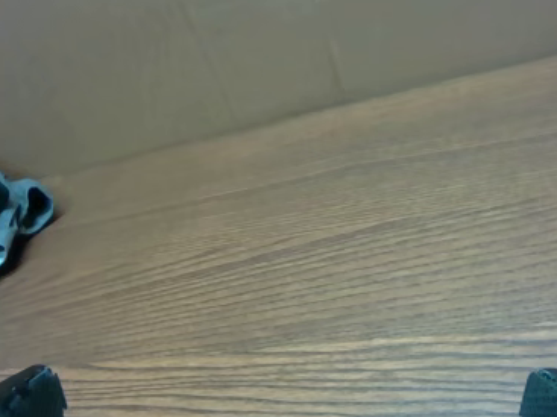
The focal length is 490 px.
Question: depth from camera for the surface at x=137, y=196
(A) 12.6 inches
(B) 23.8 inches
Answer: B

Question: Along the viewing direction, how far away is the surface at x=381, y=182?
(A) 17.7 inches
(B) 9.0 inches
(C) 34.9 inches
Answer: A

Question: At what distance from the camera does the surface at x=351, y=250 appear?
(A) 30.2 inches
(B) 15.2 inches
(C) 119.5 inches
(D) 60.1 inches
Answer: B

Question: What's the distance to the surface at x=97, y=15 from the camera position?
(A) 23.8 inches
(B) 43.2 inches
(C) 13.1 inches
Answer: A

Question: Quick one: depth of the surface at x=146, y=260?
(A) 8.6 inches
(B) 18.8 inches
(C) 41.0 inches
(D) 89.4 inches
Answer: B

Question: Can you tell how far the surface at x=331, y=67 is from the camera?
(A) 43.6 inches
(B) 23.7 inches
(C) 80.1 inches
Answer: B

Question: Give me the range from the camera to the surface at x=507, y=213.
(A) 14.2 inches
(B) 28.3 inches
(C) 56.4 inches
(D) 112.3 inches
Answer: A

